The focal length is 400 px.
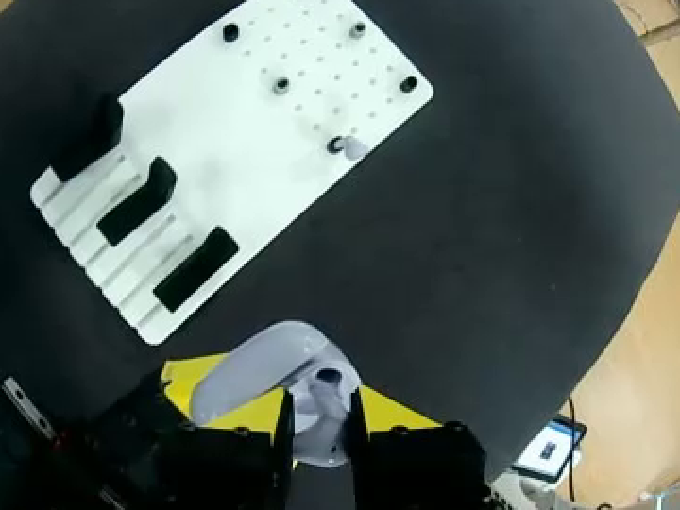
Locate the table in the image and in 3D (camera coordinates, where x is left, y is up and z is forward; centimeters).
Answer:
(509, 186), at (-15.0, 6.1, 33.0)

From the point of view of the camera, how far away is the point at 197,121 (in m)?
0.264

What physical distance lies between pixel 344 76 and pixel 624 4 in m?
1.939

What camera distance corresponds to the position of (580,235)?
35.3 centimetres

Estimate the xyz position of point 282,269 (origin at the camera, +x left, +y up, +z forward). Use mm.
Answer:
(42, -10, 289)

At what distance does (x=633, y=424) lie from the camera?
1358 mm

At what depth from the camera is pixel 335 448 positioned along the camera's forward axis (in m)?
0.106

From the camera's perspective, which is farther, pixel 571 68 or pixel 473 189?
pixel 571 68

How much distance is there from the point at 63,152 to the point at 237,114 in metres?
0.129

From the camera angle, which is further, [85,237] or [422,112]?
[422,112]

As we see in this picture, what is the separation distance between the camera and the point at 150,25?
0.255m

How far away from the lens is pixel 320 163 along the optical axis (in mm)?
287

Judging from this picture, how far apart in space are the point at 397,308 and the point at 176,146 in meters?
0.207

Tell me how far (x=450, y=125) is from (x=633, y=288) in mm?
303

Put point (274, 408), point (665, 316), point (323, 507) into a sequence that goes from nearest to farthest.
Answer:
1. point (274, 408)
2. point (323, 507)
3. point (665, 316)

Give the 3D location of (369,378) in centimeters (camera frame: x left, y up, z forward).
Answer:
(-2.3, -9.9, 30.8)

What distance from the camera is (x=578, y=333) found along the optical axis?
0.360m

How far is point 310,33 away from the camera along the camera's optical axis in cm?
27.9
